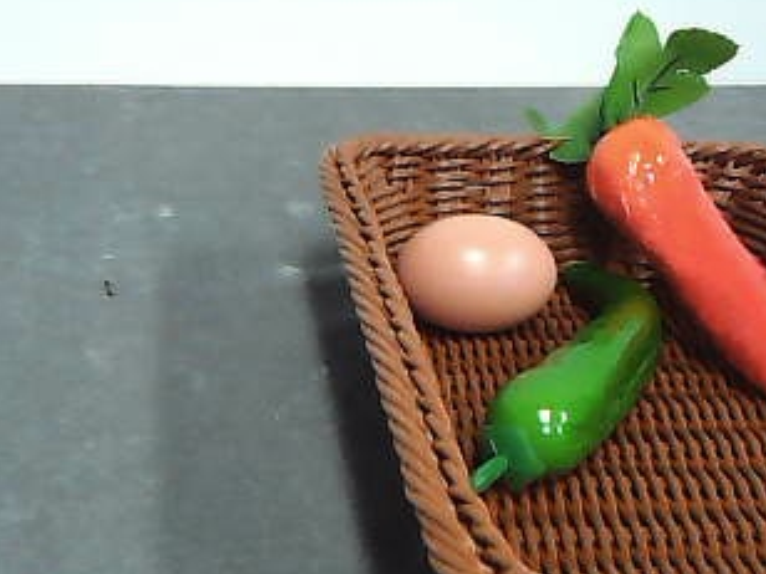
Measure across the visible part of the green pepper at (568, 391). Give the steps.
Real size ≈ 3.3 cm
Edge pixels: (528, 369), (619, 420)
Apparent size = √((619 − 528)² + (420 − 369)²) = 104 px
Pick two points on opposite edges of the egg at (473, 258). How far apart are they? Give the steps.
Real size ≈ 4.4 cm
Edge pixels: (459, 215), (497, 328)
Apparent size = √((497 − 459)² + (328 − 215)²) = 119 px
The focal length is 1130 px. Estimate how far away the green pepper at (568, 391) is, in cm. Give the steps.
Depth = focal length × real size / apparent size = 1130 × 3.3 / 104 = 35.9 cm
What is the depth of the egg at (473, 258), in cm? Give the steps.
Depth = focal length × real size / apparent size = 1130 × 4.4 / 119 = 41.8 cm
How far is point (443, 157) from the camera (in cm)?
45.4
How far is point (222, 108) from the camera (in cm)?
67.5
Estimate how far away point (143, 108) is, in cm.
66.6
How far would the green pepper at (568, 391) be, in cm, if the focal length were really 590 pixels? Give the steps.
Depth = focal length × real size / apparent size = 590 × 3.3 / 104 = 18.7 cm
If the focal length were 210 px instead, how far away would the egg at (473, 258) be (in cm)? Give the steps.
Depth = focal length × real size / apparent size = 210 × 4.4 / 119 = 7.8 cm
